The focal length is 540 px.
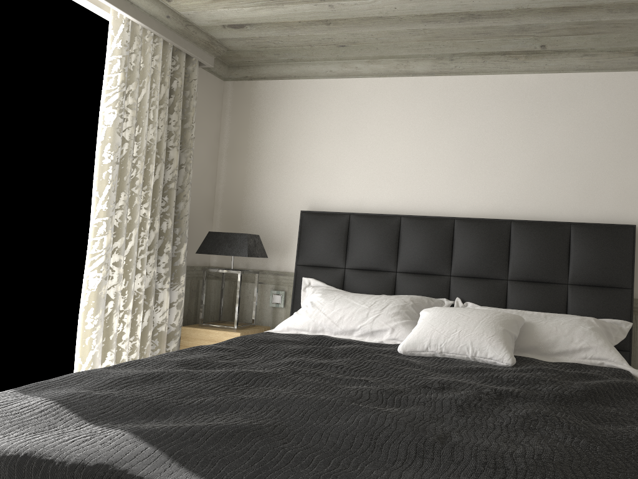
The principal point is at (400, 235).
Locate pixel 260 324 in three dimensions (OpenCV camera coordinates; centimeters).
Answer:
(-111, 71, 433)

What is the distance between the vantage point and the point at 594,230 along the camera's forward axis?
11.9 ft

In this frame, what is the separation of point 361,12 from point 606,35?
1541mm

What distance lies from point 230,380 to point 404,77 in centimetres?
279

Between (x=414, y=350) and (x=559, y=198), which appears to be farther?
(x=559, y=198)

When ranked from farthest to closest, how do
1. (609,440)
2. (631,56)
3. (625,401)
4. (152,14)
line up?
(631,56) > (152,14) > (625,401) > (609,440)

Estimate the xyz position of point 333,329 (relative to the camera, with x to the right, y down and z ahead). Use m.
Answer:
(-0.42, 0.60, 3.44)

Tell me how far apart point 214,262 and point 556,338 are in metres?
2.81

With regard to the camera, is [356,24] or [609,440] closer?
[609,440]

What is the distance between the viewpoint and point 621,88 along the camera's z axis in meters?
3.75

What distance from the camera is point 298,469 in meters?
1.31

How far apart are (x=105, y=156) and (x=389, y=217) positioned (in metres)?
1.88

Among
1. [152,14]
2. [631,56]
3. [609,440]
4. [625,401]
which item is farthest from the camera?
[631,56]

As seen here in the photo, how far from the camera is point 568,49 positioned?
3687 mm

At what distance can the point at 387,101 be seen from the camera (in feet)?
13.7

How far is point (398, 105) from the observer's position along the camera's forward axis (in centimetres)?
416

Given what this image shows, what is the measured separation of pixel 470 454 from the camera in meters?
1.45

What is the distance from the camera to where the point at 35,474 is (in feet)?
4.15

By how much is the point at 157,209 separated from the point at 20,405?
2.22 metres

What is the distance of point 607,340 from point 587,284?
1.84 feet

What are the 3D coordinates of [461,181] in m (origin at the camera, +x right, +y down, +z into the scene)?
(0.45, -0.39, 4.00)

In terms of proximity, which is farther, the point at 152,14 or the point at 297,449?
the point at 152,14

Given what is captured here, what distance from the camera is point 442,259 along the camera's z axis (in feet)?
12.7
